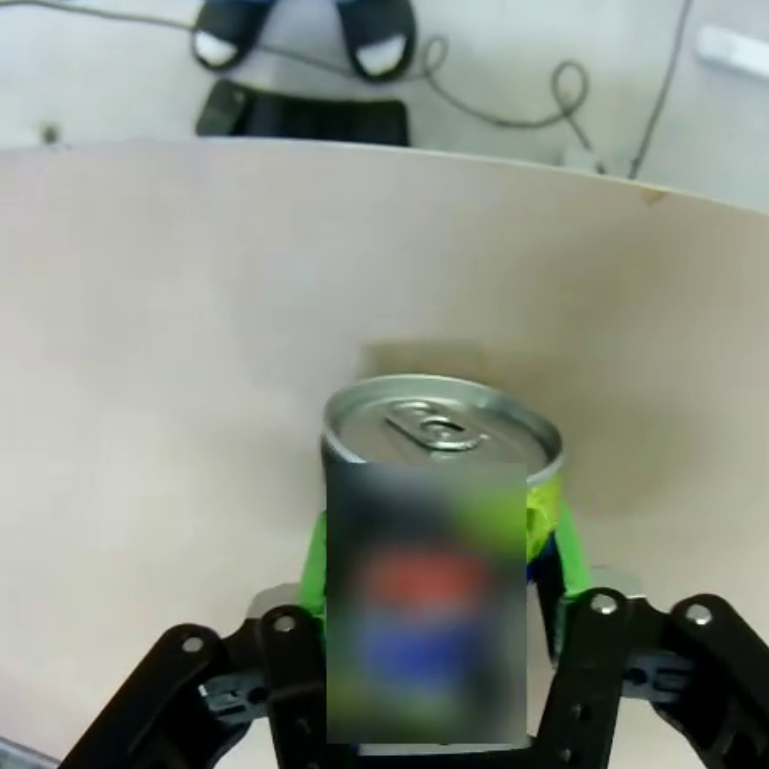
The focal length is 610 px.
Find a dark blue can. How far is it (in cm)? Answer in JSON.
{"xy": [428, 490], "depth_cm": 10.7}
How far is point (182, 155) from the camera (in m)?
0.130
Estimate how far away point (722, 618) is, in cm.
9.8
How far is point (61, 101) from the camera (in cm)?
85.3
